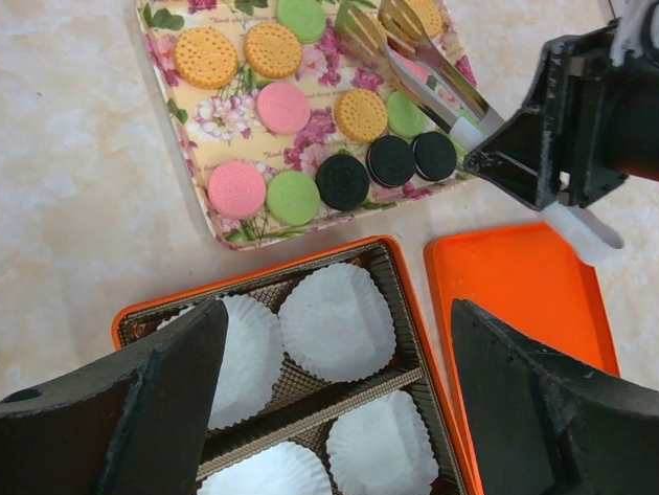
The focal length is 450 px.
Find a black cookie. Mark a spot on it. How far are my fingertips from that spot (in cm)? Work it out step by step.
Where the fingertips would meet: at (336, 310), depth ≈ 14.9 cm
Black cookie: at (343, 178), depth ≈ 37.4 cm
Forward = object depth - fingertip depth = 37.4 - 14.9 = 22.5 cm
Right of the fingertips ≈ 0.5 cm
Down from the fingertips ≈ -7.9 cm
Distance = √(forward² + right² + down²) = √(22.5² + 0.5² + (-7.9)²) = 23.9 cm
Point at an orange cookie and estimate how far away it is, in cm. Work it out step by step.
Position in the image: (204, 54)
Edge pixels: (174, 58), (236, 58)
Size in the image = 236 - 174 = 62 px
True size ≈ 4.7 cm
Distance from the camera = focal length · true size / size in the image = 450 · 4.7 / 62 = 34.1 cm
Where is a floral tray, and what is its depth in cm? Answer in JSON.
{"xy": [223, 135], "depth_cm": 35.3}
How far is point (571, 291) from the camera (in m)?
0.480
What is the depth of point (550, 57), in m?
0.247
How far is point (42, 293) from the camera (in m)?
0.291
